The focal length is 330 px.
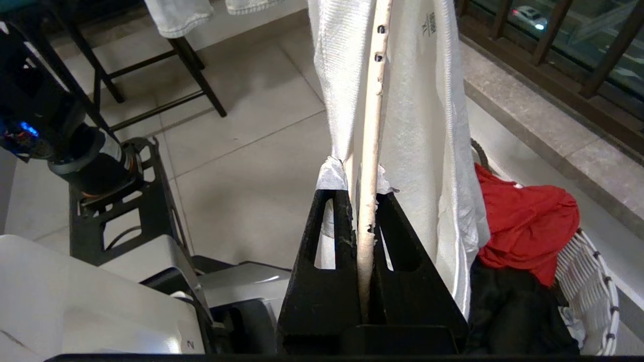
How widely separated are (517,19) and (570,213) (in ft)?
1.639

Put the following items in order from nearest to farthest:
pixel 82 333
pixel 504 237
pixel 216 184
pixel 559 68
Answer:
pixel 82 333 < pixel 504 237 < pixel 559 68 < pixel 216 184

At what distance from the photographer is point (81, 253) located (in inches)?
19.20

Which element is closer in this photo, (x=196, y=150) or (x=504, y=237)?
(x=504, y=237)

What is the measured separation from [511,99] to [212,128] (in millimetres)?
1087

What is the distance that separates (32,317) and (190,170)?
3.701ft

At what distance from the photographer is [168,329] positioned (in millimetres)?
346

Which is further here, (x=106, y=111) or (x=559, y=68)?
(x=106, y=111)

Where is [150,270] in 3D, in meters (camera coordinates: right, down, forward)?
(-0.238, 0.121, 0.445)

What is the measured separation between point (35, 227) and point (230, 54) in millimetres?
1095

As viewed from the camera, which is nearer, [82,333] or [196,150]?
[82,333]

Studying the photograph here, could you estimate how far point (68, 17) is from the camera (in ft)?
4.105

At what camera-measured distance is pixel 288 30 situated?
1590 mm

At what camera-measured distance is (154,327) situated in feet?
1.064

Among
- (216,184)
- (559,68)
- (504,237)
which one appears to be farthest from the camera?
(216,184)

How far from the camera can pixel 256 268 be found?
2.208 feet

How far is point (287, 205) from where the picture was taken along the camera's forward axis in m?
1.076

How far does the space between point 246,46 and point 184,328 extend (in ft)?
4.953

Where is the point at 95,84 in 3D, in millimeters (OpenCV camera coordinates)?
(-951, -410, 1349)

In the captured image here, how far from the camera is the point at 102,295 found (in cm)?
26.5

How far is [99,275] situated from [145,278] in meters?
0.183

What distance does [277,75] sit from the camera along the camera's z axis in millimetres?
1435

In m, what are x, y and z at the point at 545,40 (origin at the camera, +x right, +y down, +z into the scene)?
(0.468, -0.298, 0.676)
